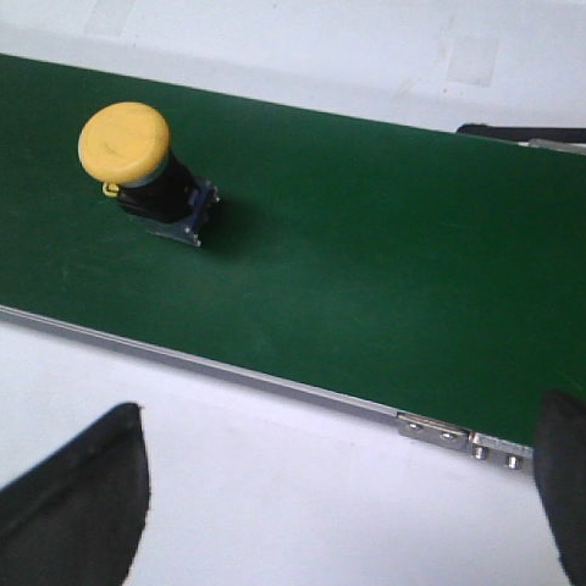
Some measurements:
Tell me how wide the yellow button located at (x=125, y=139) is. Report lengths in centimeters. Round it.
4 centimeters.
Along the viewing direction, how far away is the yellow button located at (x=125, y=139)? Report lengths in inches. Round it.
9 inches.
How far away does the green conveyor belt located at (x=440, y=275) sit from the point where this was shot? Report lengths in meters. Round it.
0.29 meters.
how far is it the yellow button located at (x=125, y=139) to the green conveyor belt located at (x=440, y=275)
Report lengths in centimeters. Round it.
15 centimeters.
